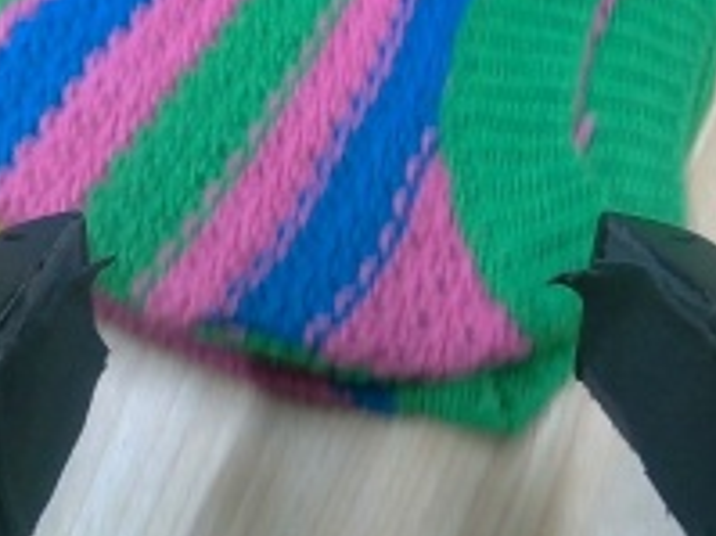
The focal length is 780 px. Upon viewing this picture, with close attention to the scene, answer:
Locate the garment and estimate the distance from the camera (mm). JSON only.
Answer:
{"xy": [332, 116], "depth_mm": 135}

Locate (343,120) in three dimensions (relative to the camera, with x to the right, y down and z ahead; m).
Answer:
(-0.003, -0.025, 0.135)

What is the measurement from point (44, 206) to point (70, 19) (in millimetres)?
36

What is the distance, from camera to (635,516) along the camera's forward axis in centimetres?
12.1

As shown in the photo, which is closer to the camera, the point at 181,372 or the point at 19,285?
the point at 19,285

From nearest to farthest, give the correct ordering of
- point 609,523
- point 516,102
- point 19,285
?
point 19,285 → point 609,523 → point 516,102

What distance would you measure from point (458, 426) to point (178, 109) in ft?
0.231

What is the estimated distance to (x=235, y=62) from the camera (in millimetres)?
137

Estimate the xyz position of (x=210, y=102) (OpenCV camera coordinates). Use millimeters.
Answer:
(-26, -28, 133)

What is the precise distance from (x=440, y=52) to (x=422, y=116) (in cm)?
1.4

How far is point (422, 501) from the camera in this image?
122mm

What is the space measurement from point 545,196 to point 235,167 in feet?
0.171

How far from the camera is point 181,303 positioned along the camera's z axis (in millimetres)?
123

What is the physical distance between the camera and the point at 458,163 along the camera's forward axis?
13.4cm

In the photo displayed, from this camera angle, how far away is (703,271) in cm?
8.6

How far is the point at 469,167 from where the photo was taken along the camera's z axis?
5.28 inches

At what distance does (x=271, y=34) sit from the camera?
140mm

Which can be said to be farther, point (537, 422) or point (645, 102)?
point (645, 102)
